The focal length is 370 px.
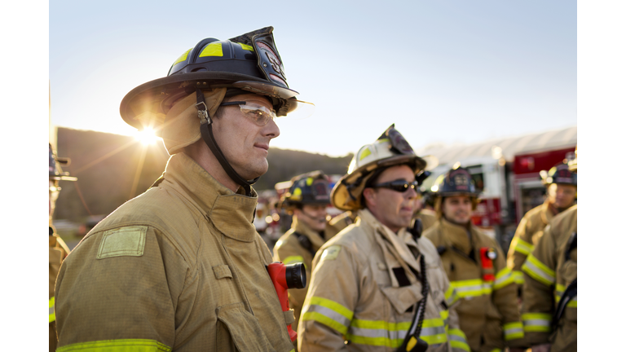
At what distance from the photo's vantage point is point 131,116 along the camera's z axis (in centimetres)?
196

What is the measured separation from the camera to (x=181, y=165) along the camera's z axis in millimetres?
1622

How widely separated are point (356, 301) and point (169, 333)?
1698mm

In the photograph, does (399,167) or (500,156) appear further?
(500,156)

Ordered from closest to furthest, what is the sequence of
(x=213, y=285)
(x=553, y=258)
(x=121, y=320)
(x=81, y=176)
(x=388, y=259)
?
1. (x=121, y=320)
2. (x=213, y=285)
3. (x=388, y=259)
4. (x=553, y=258)
5. (x=81, y=176)

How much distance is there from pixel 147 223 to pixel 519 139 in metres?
20.9

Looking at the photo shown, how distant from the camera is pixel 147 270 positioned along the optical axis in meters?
1.17

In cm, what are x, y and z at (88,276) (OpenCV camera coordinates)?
(-69, 31, 113)

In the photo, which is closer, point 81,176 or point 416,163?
point 416,163

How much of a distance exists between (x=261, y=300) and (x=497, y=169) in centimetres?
1455

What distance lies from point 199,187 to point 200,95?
1.40ft

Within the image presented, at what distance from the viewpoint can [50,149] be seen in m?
3.06

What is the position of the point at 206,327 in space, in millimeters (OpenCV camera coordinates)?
(-368, 527, 1273)

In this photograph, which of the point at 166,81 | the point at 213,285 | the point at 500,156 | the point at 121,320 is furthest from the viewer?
the point at 500,156

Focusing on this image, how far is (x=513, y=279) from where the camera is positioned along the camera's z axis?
4.54m

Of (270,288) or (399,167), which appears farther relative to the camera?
(399,167)

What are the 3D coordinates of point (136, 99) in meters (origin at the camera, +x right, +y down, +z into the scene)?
(-0.88, -0.38, 1.83)

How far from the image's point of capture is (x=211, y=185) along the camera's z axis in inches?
62.6

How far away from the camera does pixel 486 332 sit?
162 inches

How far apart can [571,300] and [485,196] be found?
426 inches

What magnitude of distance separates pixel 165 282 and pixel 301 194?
4.96m

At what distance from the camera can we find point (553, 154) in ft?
41.6

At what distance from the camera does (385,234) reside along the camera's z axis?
2.92 meters
